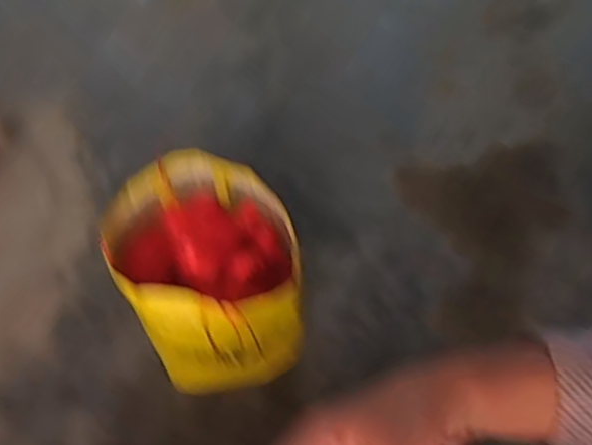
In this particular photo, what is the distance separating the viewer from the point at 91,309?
0.95 meters

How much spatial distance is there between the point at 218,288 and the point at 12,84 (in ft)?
2.33

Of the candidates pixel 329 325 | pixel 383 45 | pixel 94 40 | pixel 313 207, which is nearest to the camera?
pixel 329 325

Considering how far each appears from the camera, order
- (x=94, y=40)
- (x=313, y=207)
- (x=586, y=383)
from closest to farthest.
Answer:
(x=586, y=383) < (x=313, y=207) < (x=94, y=40)

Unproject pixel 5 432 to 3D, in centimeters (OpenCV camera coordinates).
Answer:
(-42.8, 30.9, 84.7)

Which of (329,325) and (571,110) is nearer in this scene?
(329,325)

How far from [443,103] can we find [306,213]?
45.6 cm

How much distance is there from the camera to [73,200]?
1085mm

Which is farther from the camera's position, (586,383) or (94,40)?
(94,40)

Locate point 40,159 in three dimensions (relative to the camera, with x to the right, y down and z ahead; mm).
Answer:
(-492, -121, 1110)

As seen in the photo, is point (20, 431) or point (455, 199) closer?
point (20, 431)

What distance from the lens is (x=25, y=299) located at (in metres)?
0.96

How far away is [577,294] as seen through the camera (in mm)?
905

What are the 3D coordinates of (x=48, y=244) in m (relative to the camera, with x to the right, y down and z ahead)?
(-0.442, 0.039, 1.029)

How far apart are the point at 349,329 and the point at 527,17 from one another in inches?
27.85

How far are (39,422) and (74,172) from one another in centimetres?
47.4

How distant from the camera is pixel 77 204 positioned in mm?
1082

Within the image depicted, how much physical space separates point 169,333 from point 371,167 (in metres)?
0.47

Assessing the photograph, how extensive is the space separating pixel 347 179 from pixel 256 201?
0.26 m

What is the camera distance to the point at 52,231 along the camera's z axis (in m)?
1.04

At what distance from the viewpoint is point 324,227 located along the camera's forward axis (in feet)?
3.38

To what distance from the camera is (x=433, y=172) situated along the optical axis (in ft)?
3.31

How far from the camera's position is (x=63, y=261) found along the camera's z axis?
100.8 cm
